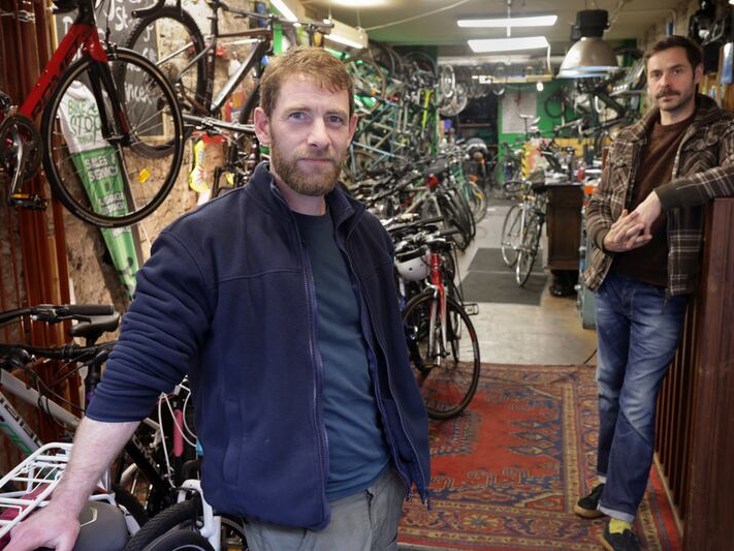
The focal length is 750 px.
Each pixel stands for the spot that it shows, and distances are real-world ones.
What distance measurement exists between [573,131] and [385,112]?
21.8 ft

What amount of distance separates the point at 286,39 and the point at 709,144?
3.83 m

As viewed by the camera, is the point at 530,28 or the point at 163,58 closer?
the point at 163,58

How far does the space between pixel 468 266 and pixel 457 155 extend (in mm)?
1924

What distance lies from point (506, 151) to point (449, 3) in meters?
10.9

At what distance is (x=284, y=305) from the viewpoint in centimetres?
138

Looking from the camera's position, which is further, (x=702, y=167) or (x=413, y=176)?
(x=413, y=176)

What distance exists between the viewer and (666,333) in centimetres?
259

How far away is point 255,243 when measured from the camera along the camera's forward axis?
1392 mm

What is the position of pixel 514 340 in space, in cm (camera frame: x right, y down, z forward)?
(112, 49, 572)

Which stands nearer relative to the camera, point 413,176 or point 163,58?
point 163,58

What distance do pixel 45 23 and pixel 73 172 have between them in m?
0.58

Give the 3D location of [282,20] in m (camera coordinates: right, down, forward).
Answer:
(-0.49, -1.49, 4.40)

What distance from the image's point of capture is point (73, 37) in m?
2.56

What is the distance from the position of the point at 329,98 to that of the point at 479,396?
335cm

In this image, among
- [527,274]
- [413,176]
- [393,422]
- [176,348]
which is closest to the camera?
[176,348]

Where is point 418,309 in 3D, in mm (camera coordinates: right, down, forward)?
(285, 188, 4160)

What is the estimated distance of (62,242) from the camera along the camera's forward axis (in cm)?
281

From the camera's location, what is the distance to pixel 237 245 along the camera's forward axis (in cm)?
137

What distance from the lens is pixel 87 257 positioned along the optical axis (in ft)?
10.5

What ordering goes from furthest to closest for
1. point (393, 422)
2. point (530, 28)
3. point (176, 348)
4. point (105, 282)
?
point (530, 28)
point (105, 282)
point (393, 422)
point (176, 348)

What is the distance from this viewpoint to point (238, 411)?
1.35 m

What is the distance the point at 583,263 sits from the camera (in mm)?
6020
